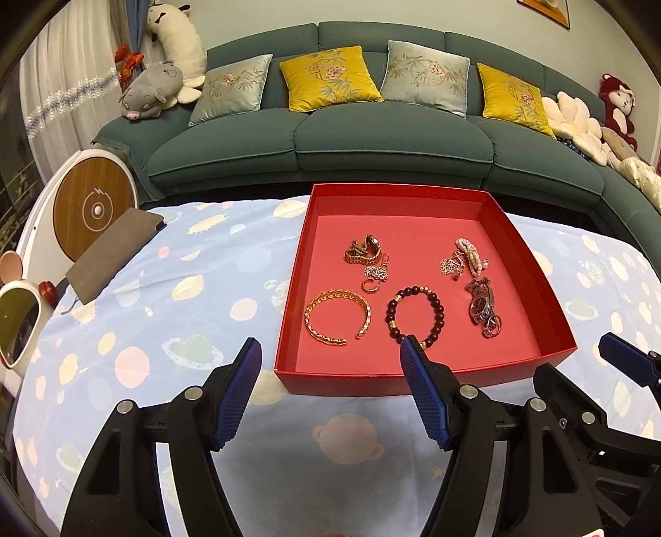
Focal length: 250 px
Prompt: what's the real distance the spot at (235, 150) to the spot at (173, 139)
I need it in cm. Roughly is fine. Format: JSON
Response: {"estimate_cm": 42}

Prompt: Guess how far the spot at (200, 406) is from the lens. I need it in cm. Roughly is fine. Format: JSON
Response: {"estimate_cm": 6}

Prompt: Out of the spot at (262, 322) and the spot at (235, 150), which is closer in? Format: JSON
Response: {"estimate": "spot at (262, 322)"}

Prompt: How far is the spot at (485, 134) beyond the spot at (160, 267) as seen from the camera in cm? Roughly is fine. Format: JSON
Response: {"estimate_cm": 43}

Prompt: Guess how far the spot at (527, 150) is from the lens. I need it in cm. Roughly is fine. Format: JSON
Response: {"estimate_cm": 66}

